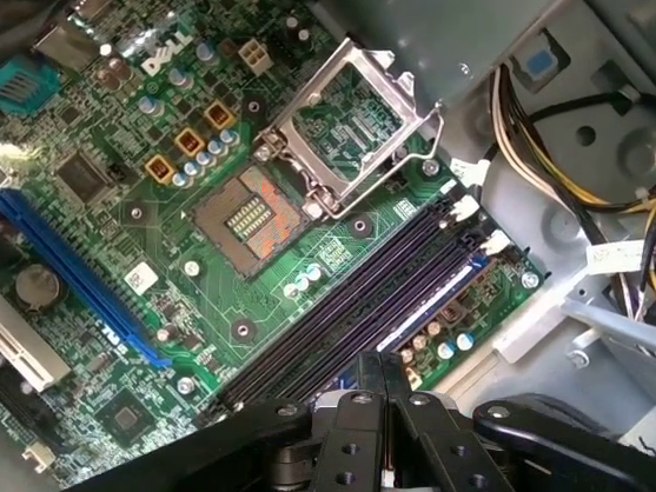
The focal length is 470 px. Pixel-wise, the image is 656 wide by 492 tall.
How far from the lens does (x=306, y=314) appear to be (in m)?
0.216

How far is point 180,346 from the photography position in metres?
0.226

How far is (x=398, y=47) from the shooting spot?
18.3cm

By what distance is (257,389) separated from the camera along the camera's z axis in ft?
0.723

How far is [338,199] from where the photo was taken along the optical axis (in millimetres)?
218

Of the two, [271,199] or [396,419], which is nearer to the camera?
[396,419]

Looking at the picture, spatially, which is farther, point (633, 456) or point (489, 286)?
point (489, 286)

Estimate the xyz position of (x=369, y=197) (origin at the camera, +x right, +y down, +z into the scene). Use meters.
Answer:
(0.020, -0.023, 0.219)

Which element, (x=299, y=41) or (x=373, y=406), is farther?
(x=299, y=41)

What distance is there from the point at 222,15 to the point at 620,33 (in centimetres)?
19.3

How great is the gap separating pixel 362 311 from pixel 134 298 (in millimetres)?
108

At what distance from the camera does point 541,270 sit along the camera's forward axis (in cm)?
22.8

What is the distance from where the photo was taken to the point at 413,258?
215 millimetres

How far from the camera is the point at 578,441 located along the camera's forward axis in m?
0.095

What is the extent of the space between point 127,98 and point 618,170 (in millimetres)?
241

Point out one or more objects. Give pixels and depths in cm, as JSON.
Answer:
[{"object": "open processor socket", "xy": [344, 133], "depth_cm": 21.8}, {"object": "ram", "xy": [435, 298], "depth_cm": 19.7}]

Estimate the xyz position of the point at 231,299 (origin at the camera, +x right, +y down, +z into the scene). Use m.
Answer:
(-0.046, 0.026, 0.224)

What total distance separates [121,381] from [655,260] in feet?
0.810
